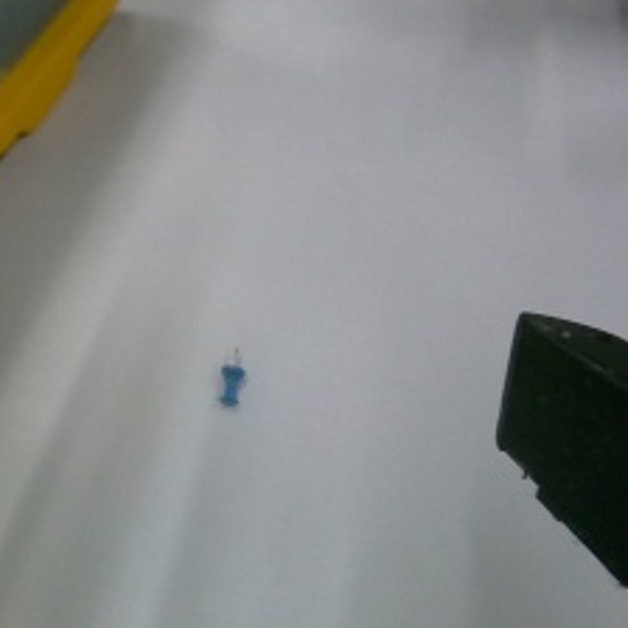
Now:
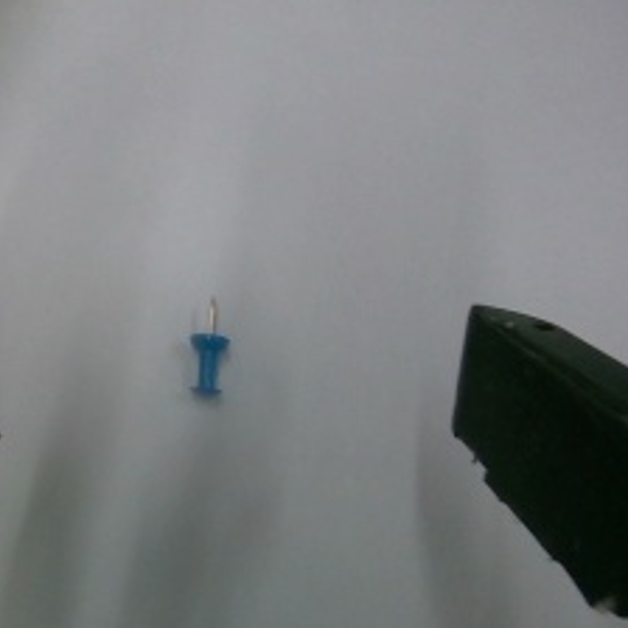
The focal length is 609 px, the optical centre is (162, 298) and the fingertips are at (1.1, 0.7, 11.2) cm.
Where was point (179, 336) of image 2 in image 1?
[214, 369]
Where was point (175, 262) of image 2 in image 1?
[215, 324]
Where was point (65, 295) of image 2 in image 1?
[144, 345]
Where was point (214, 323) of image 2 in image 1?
[238, 359]
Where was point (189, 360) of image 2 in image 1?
[219, 386]
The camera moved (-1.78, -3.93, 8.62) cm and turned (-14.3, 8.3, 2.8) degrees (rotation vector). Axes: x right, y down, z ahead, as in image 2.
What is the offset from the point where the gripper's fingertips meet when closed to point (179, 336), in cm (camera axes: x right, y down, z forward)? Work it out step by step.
Same point in image 1: (214, 369)
Lens distortion: small
Corrected for the turn = (214, 369) rotated by (14.3, -8.3, -2.8) degrees = (125, 216)
Shift in y = 216 − 336 = -120 px
Pixels from centre = 216 − 298 = -82 px
Depth = (focal length × move down − pixels from centre × move ahead) ÷ shift = (609 × (-3.93) − (-82) × 8.62) ÷ (-120) = (-2393.37 − (-706.84)) ÷ (-120) = -1686.53 ÷ (-120) = 14.1 cm
Right of the camera = (x − centre x) × depth ÷ focal length = (179 − 162) × 14.1 ÷ 609 = 0.4 cm
Down from the camera = (y − centre y) × depth ÷ focal length = (336 − 298) × 14.1 ÷ 609 = 0.9 cm
Offset = (right, down, depth) − fingertips = (0.4, 0.9, 14.1) − (1.1, 0.7, 11.2) = (-0.7, 0.2, 2.9) cm
Between the fingers? no
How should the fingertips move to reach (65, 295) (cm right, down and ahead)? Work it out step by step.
Same point in image 1: (144, 345)
Lens distortion: small
Corrected for the turn = (144, 345) rotated by (14.3, -8.3, -2.8) degrees = (52, 194)
Shift in y = 194 − 295 = -101 px
Pixels from centre = 194 − 298 = -104 px
Depth = (focal length × move down − pixels from centre × move ahead) ÷ shift = (609 × (-3.93) − (-104) × 8.62) ÷ (-101) = (-2393.37 − (-896.48)) ÷ (-101) = -1496.89 ÷ (-101) = 14.8 cm
Right of the camera = (x − centre x) × depth ÷ focal length = (65 − 162) × 14.8 ÷ 609 = -2.4 cm
Down from the camera = (y − centre y) × depth ÷ focal length = (295 − 298) × 14.8 ÷ 609 = -0.1 cm
Offset = (right, down, depth) − fingertips = (-2.4, -0.1, 14.8) − (1.1, 0.7, 11.2) = (-3.5, -0.8, 3.6) cm
Between the fingers? no
